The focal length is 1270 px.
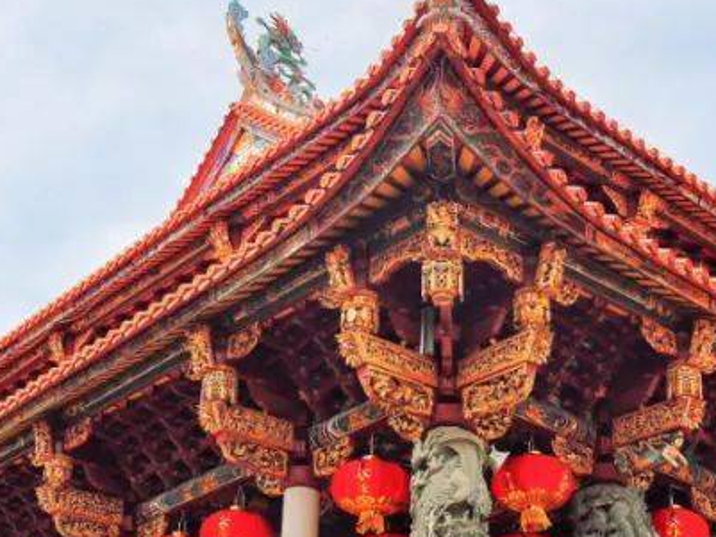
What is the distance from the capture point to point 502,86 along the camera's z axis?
10.2 m

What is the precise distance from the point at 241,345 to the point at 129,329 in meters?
1.23

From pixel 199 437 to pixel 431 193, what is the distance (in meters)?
4.49

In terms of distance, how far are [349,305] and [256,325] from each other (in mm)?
1345

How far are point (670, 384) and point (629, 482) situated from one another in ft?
3.31

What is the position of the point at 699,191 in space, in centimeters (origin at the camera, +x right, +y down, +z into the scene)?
(324, -73, 1192)

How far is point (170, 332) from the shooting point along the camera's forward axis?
11.0 metres

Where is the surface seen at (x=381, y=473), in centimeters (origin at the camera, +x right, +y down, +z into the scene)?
(19, 167, 1023)

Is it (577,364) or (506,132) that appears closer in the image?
(506,132)

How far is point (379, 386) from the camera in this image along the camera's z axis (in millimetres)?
9466

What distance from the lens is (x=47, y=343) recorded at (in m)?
14.7

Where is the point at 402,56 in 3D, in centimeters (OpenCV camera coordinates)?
(33, -152, 928)

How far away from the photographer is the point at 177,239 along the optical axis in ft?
41.2

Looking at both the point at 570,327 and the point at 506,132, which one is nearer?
the point at 506,132

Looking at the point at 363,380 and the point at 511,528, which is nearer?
the point at 363,380

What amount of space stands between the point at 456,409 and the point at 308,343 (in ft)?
5.87

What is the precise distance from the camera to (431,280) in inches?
354

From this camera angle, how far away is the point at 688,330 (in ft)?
33.7

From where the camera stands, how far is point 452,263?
9025 mm

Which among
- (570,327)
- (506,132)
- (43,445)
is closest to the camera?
(506,132)

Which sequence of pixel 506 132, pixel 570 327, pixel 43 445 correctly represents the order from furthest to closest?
pixel 43 445
pixel 570 327
pixel 506 132

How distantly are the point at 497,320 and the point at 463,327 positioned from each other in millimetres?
392

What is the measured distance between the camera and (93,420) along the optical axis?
12.4 m
